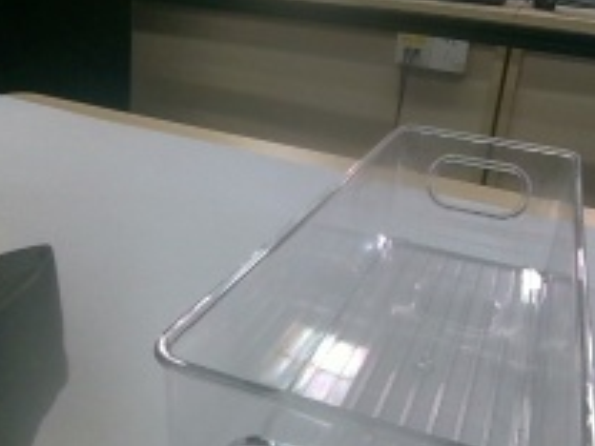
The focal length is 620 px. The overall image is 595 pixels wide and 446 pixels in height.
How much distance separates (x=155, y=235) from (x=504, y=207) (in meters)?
0.265

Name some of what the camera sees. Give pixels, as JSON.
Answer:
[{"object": "clear bin", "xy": [507, 295]}]

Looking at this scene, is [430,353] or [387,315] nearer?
[430,353]

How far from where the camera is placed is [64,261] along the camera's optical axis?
0.336 metres

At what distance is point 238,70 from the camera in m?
1.699

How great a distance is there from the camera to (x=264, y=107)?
5.606 ft

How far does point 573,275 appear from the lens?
0.203 meters

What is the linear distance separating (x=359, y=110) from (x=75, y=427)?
1445 millimetres

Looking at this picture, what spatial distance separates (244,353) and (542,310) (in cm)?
17.4

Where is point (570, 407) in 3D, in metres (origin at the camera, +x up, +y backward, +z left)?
(-0.045, -0.150, -0.067)

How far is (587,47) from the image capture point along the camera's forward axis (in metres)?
1.341

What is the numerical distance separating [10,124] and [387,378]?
44.4cm

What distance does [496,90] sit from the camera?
4.830ft

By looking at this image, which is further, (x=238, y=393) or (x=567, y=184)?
(x=567, y=184)

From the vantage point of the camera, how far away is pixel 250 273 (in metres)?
0.187

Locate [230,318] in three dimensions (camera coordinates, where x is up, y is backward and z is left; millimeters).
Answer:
(-28, -182, 19)

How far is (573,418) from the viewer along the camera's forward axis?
5.61 inches

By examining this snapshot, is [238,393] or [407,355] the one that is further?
[407,355]
